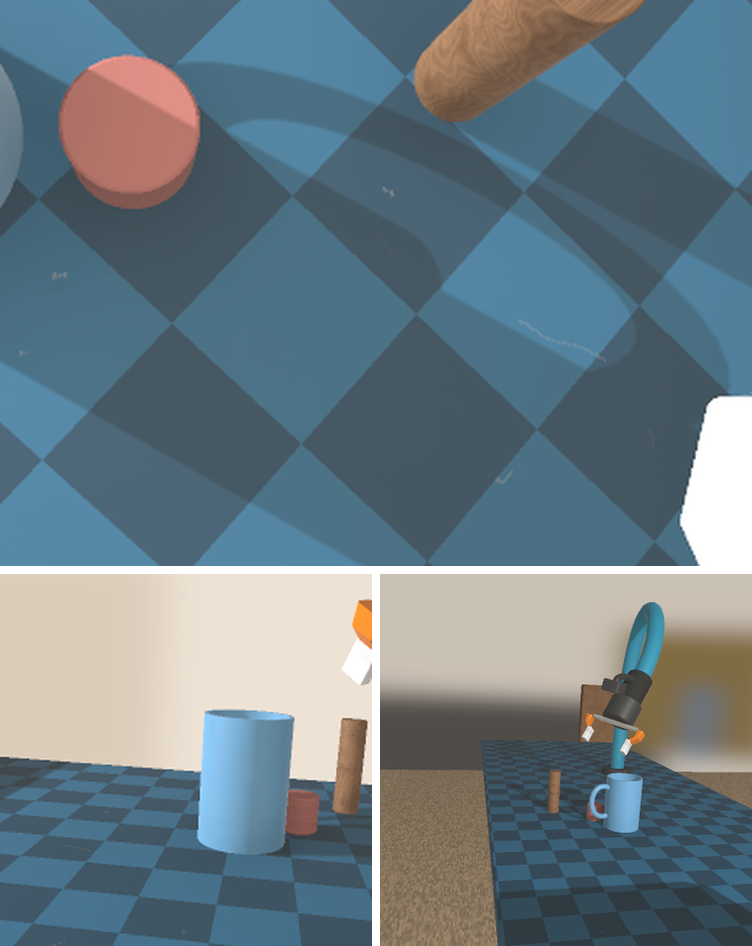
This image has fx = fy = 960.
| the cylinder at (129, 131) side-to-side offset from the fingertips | left 0.044 m |
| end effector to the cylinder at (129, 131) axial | 0.118 m |
